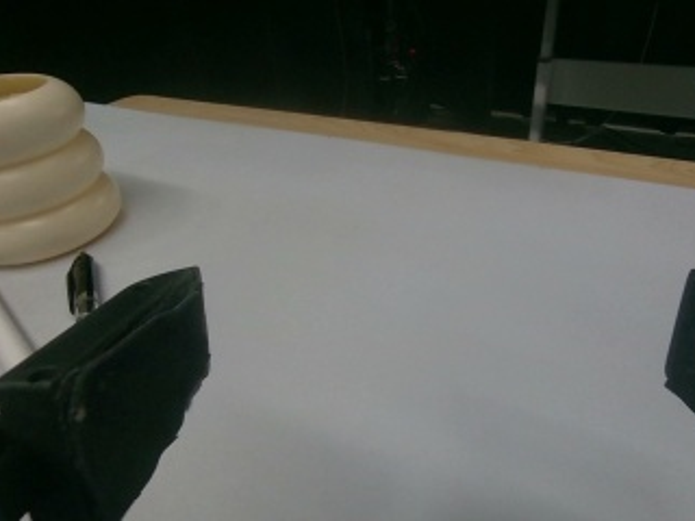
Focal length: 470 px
Would you say the surface at (x=378, y=378) sits under 10cm away from the camera? Answer yes or no.
Answer:
No
From the camera, how far is the surface at (x=298, y=92) in centimeters? Roughly is fine.
Answer:
162cm
Tell me how far it is between the surface at (x=398, y=489) and the surface at (x=687, y=426). Use centimeters. Roughly is fine.
Answer:
12cm
How far off is the surface at (x=687, y=426) from whoever took this picture in centimeters? Roughly is fine.
Answer:
18cm
I want to know how far the surface at (x=381, y=192) is from the camera. Use centimeters. Roughly is fine.
Answer:
36cm
How much distance separates the camera from the surface at (x=350, y=183) in centimeters? Roughly is fine.
Answer:
38cm
So how far away from us is the surface at (x=398, y=489) in this picture in centimeters? Roughly is fine.
Answer:
17cm
Distance of the surface at (x=439, y=59) from the lens in centimeters? Roughly is fine.
Answer:
186cm
